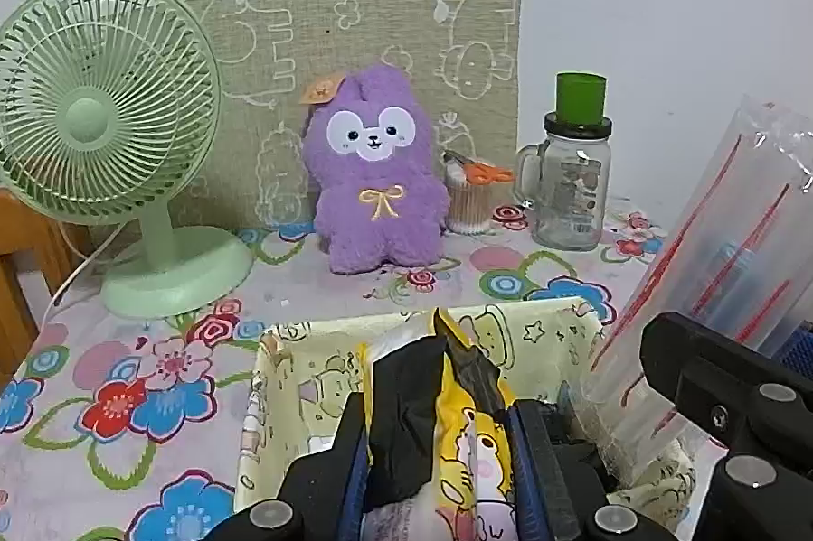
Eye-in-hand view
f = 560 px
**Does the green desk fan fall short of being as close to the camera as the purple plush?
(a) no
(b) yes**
a

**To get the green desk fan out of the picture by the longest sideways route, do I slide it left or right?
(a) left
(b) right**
b

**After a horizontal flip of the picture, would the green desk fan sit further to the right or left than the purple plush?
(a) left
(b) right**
b

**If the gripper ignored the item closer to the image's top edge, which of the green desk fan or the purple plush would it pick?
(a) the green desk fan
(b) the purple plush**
b

